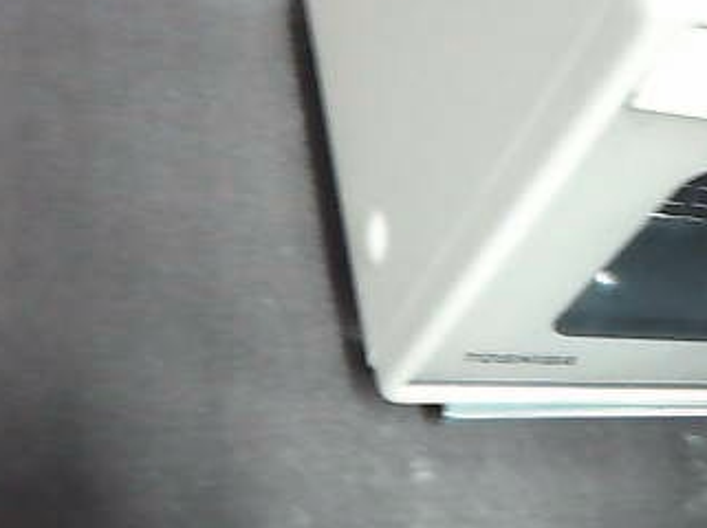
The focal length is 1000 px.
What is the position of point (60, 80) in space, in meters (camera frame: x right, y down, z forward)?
(-0.107, -0.067, 0.400)

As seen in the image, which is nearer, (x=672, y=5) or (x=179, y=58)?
(x=672, y=5)

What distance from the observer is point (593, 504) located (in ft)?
1.194

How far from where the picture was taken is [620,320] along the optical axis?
32.0 cm

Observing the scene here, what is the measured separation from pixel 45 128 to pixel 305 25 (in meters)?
0.129

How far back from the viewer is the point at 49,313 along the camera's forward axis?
0.343 metres

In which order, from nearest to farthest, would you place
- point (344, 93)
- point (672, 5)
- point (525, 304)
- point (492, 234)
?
point (672, 5) < point (492, 234) < point (525, 304) < point (344, 93)

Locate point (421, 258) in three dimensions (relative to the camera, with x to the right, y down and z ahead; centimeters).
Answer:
(2.0, -0.2, 29.9)

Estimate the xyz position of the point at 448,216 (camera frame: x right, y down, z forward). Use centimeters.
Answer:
(2.7, -1.3, 28.2)

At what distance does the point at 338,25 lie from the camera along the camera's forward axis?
38.2 cm

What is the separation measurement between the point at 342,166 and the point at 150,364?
97 mm

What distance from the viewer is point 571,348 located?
0.322 m

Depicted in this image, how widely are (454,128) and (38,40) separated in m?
0.198

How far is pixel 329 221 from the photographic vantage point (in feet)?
1.319

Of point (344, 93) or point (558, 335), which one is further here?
point (344, 93)

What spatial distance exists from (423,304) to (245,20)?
7.89 inches

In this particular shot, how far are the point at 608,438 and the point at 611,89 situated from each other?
0.683 feet

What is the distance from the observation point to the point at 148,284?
36.1cm

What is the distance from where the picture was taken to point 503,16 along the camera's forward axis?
25.2cm

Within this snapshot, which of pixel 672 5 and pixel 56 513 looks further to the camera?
pixel 56 513

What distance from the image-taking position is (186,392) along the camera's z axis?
0.341m

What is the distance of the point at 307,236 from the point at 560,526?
0.147m

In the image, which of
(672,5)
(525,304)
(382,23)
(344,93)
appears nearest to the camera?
(672,5)
